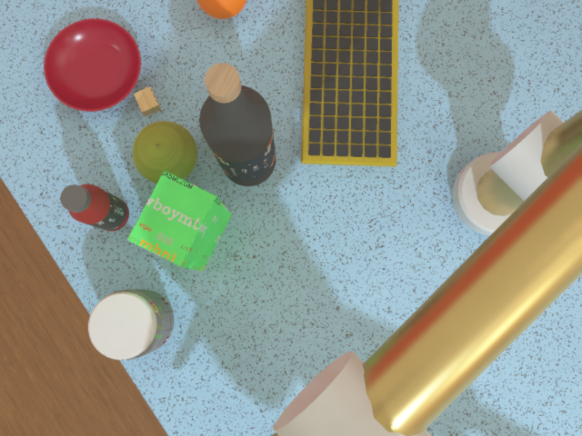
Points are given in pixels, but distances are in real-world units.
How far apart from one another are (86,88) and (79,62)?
40 mm

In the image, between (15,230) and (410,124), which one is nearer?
(410,124)

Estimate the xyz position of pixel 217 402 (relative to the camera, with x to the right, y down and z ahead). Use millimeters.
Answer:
(-96, 242, 748)

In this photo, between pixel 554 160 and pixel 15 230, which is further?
pixel 15 230

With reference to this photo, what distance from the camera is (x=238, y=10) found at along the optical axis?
782 millimetres

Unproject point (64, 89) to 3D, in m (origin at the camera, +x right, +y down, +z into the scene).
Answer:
(-0.312, -0.177, 0.787)

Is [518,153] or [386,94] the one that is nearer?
[518,153]

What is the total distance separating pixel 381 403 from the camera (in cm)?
39.7

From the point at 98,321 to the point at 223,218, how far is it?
0.192 m

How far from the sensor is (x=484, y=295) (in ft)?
1.287

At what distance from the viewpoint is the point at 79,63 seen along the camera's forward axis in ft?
2.631

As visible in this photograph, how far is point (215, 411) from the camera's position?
0.746 meters

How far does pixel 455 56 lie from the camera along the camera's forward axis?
80.6 centimetres

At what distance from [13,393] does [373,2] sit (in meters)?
1.488

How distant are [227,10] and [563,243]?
1.820ft

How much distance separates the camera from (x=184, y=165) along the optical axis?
0.727 metres

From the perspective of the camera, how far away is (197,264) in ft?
2.324

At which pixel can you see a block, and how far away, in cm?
(147, 101), 77.8 cm

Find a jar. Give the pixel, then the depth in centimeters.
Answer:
(130,323), 66.0 centimeters
